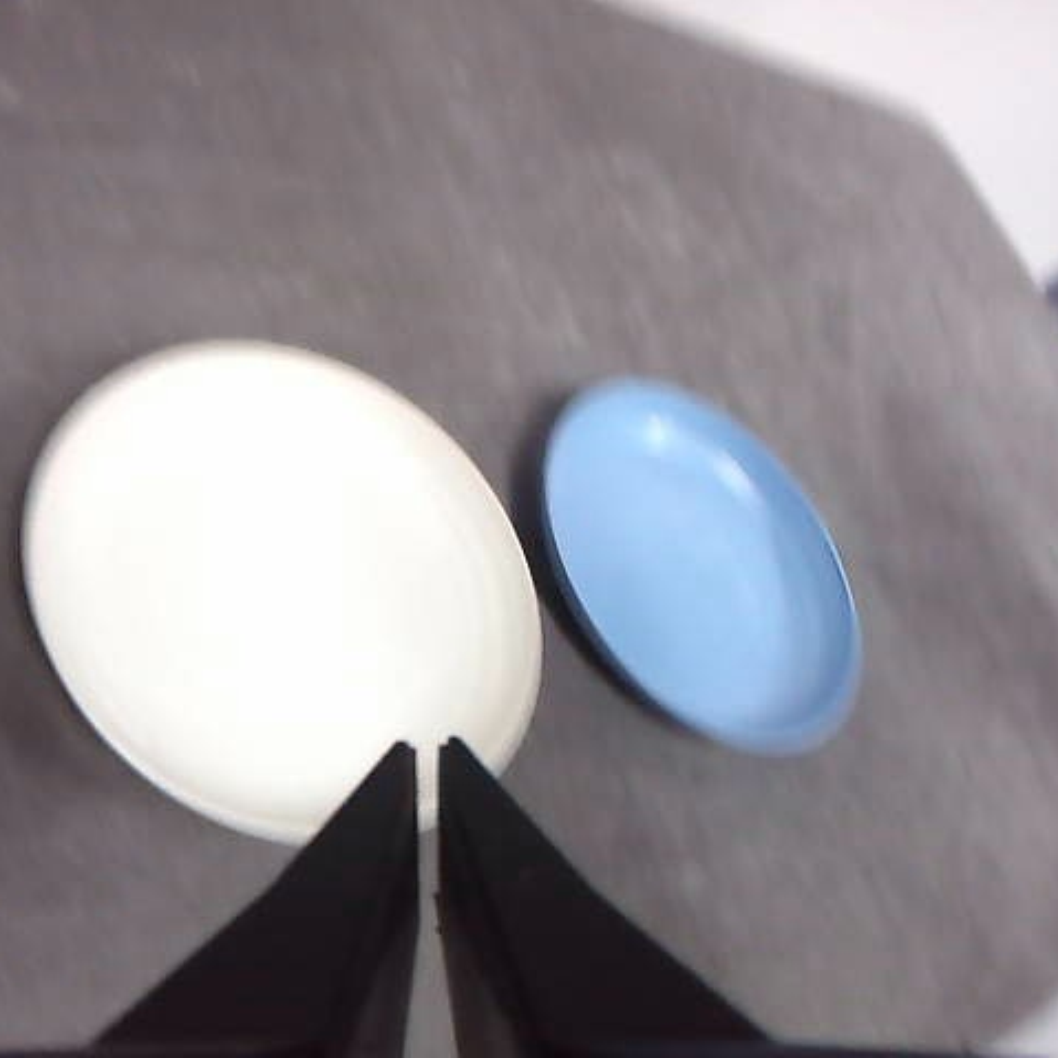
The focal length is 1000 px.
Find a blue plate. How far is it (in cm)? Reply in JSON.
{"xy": [694, 555], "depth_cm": 52.6}
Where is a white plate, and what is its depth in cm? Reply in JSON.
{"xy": [277, 582], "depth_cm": 38.6}
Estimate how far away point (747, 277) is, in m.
0.709
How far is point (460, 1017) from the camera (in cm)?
10.9
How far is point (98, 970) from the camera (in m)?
0.297
